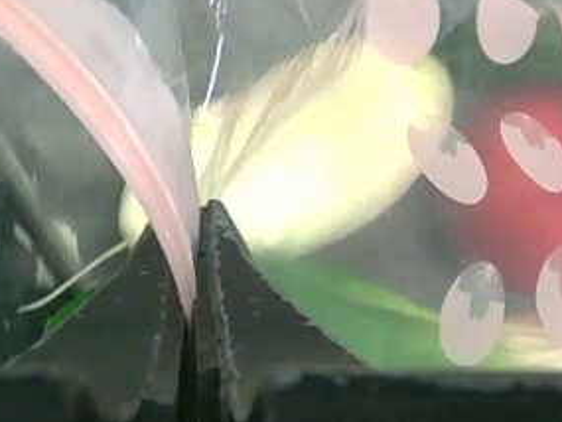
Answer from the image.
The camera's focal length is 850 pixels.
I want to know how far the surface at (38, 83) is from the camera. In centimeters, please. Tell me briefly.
Close to 25.6 cm.
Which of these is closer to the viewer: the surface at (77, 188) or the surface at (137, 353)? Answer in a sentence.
I'd say the surface at (137, 353).
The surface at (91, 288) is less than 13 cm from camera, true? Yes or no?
No
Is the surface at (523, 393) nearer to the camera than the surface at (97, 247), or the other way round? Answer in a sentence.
The surface at (523, 393) is in front.
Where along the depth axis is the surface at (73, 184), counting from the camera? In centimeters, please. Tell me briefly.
About 25.9 cm from the camera.
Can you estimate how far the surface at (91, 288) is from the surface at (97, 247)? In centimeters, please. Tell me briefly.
Somewhere around 1.3 cm.
